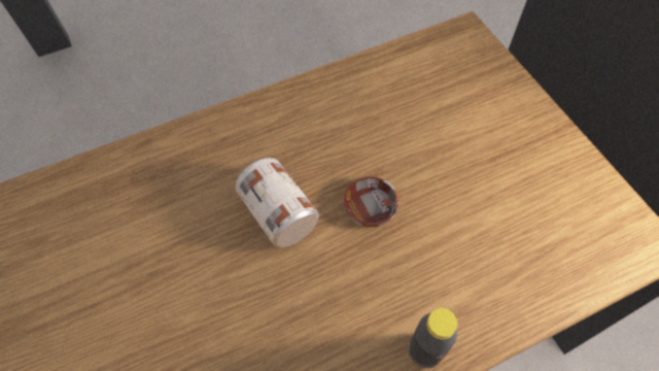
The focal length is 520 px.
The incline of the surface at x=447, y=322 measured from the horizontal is 0 deg.
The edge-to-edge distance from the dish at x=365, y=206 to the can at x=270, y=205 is 4 centimetres.
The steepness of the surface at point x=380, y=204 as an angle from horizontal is 0 deg.
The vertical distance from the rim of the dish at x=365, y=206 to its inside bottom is 2 centimetres.
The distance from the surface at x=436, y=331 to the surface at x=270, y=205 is 27 centimetres.
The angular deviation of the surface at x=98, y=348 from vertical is 90 deg.
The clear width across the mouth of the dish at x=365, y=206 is 7 centimetres.
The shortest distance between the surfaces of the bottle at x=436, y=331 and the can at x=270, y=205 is 20 centimetres.
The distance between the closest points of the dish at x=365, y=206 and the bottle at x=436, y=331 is 15 centimetres.
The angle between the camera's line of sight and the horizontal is 59 deg.
